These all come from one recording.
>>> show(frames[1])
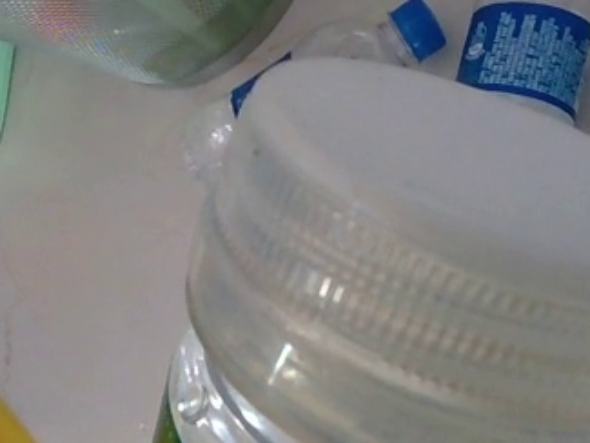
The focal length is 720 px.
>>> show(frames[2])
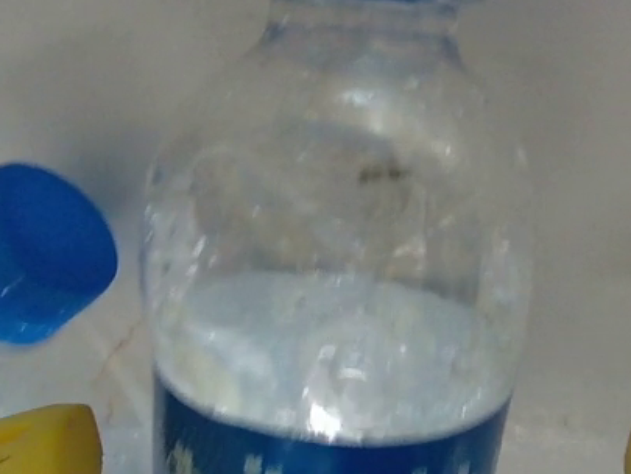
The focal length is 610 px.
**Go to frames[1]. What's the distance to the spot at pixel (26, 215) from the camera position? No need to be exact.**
58 centimeters

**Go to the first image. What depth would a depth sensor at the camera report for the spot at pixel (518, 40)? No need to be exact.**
31 centimeters

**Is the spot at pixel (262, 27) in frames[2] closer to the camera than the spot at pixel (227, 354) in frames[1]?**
no

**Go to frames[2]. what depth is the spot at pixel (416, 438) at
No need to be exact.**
7 centimeters

